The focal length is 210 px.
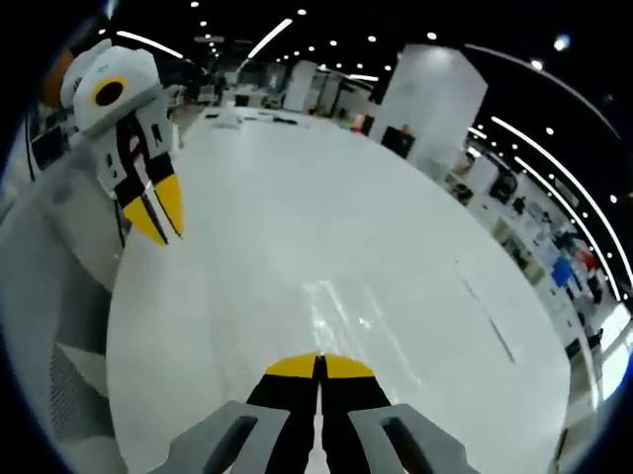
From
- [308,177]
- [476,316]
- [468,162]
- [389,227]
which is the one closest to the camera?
[476,316]

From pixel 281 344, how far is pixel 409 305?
7.42 inches

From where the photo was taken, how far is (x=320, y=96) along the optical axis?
4.185 metres

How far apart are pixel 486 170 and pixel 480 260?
5.911 feet

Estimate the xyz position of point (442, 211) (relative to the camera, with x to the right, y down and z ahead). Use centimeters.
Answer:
(44.7, -13.8, 64.4)

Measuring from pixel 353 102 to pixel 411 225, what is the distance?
5.318 m

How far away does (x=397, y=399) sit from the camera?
16.8cm

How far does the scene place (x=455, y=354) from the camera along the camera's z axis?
22.6 centimetres

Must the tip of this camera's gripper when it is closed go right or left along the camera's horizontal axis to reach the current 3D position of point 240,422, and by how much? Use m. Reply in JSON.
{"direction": "left", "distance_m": 0.036}

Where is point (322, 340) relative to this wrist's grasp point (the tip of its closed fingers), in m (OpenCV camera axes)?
(-0.006, 0.037, 0.075)

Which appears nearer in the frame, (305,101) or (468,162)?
(468,162)

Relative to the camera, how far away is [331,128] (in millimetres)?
1168

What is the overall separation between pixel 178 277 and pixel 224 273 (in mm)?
56

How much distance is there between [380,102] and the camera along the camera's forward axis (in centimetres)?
243.4

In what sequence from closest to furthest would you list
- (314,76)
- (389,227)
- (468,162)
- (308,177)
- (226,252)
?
(226,252) → (389,227) → (308,177) → (468,162) → (314,76)

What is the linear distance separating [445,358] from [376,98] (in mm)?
3463

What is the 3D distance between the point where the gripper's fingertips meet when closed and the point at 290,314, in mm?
96

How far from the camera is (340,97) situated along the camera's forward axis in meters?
4.193

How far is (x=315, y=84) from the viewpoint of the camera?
3927mm

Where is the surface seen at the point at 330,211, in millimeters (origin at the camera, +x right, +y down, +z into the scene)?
(25, -73, 388)

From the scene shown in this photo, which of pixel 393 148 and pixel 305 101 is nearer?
pixel 393 148

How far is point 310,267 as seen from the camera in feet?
0.893

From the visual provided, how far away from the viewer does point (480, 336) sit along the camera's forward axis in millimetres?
263

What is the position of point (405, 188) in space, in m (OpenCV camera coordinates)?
(0.311, -0.221, 0.674)

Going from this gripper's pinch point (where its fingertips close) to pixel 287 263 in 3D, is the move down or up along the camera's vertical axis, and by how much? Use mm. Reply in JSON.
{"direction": "up", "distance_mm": 39}

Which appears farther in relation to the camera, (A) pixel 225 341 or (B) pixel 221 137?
(B) pixel 221 137

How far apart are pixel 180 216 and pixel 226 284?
0.097 meters
